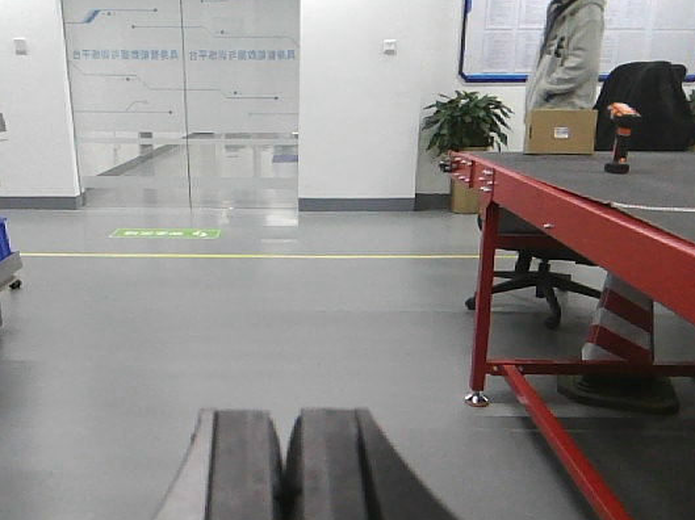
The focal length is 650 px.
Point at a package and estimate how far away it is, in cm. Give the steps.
Position in the image: (553, 130)
Edges: (526, 131), (594, 131)
Span in pixels = 594 - 526 = 68 px
Real span ≈ 23.6 cm
Distance from the camera = focal length · real span / span in pixels = 650 · 23.6 / 68 = 225.6 cm
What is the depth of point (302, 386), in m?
2.219
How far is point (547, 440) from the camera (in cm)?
188.4
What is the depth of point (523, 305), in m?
2.979
